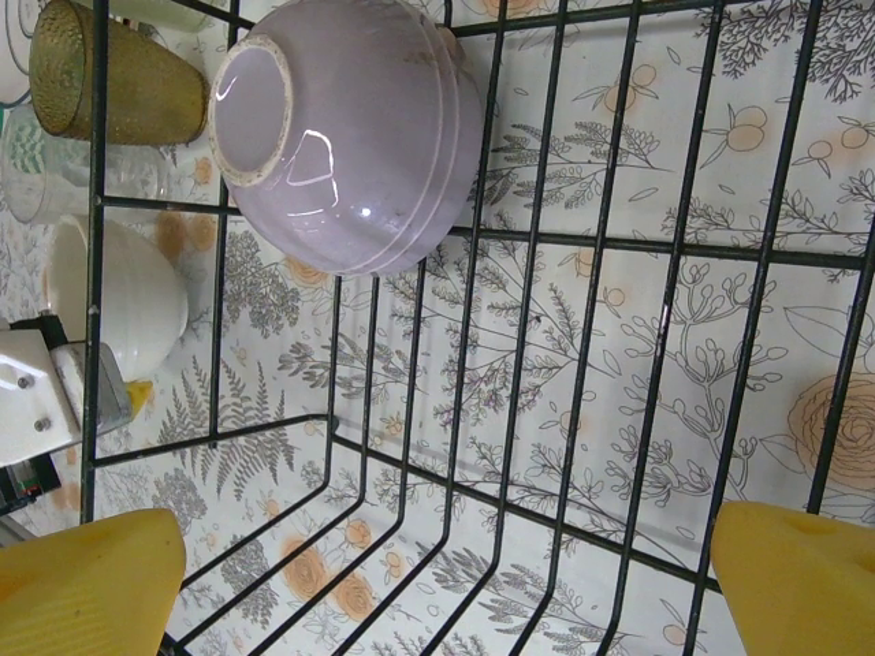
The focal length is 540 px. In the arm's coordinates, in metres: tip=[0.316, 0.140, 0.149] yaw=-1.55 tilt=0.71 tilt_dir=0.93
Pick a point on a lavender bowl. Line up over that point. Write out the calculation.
Lavender bowl: at (345, 122)
Where the gripper would land: (639, 412)
Error right in the image ~ -0.071 m
Error up in the image ~ 0.101 m
Image right, in the arm's axes = (cos(yaw), sin(yaw)) = (cos(-1.55), sin(-1.55)) = (0.021, -1.000)
Image up, in the arm's axes = (-sin(yaw), cos(yaw)) = (1.000, 0.021)
Move = error right * image right + error up * image up = -0.071 * (0.021, -1.000) + 0.101 * (1.000, 0.021) = (0.100, 0.073) m
Target = tip + move = (0.316, 0.140) + (0.100, 0.073) = (0.416, 0.213) m
Length of the move = sqrt(0.100**2 + 0.073**2) = 0.124 m
Lined up to begin with (within 0.02 m)? 0.124 >= 0.02, so no
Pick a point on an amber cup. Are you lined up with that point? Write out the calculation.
Amber cup: at (156, 92)
Where the gripper would land: (639, 412)
Error right in the image ~ -0.262 m
Error up in the image ~ 0.172 m
Image right, in the arm's axes = (cos(yaw), sin(yaw)) = (cos(-1.55), sin(-1.55)) = (0.021, -1.000)
Image up, in the arm's axes = (-sin(yaw), cos(yaw)) = (1.000, 0.021)
Move = error right * image right + error up * image up = -0.262 * (0.021, -1.000) + 0.172 * (1.000, 0.021) = (0.166, 0.266) m
Target = tip + move = (0.316, 0.140) + (0.166, 0.266) = (0.482, 0.406) m
Length of the move = sqrt(0.166**2 + 0.266**2) = 0.314 m
Lined up (within 0.02 m)? 0.314 >= 0.02, so no
